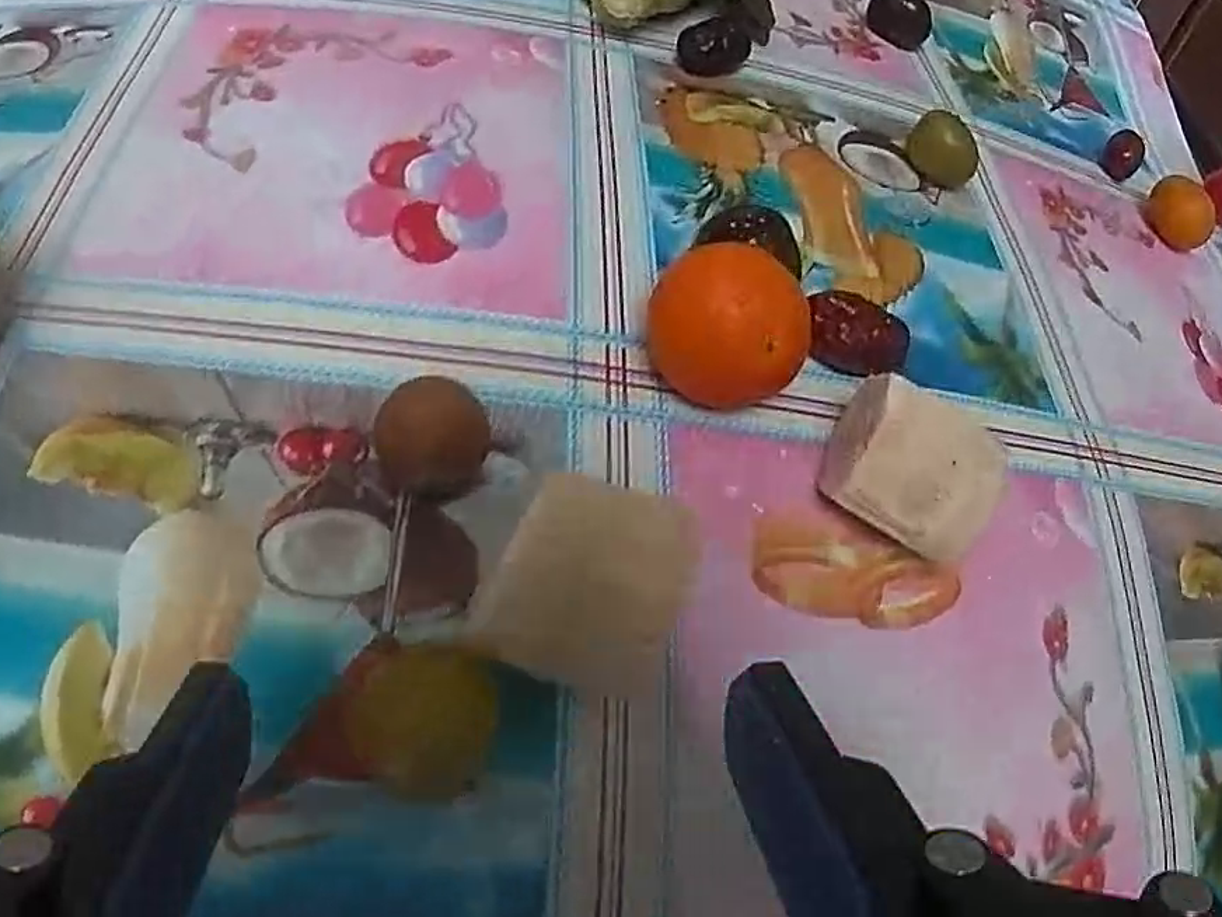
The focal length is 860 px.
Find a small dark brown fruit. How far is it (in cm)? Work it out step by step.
Location: (430, 425)
Endpoints: (432, 376), (432, 499)
Size in the image = 499 - 376 = 123 px
True size ≈ 2.4 cm
Depth = focal length * true size / size in the image = 860 * 2.4 / 123 = 16.8 cm
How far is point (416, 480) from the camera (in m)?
0.158
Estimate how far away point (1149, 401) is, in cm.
21.6
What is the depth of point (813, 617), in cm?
16.4
